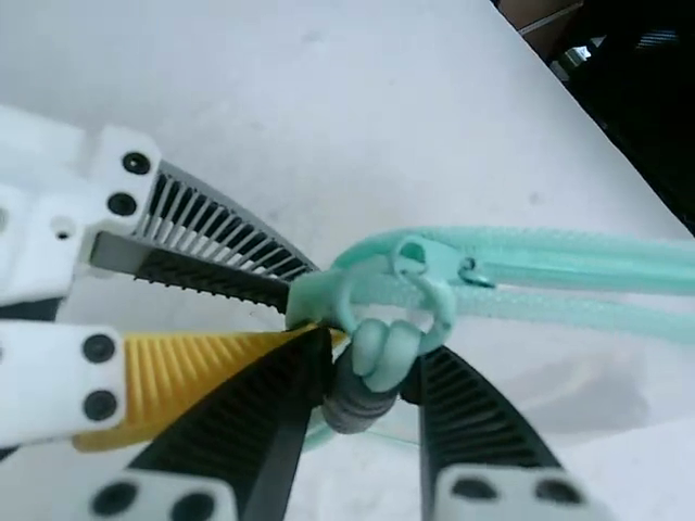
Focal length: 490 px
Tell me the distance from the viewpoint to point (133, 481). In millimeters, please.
75 mm.
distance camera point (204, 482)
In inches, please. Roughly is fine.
3 in.
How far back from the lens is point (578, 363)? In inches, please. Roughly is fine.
13 in.
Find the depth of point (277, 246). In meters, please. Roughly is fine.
0.17 m.
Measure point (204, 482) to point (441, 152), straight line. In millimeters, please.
334 mm.
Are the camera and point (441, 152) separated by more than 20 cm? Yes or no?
Yes.
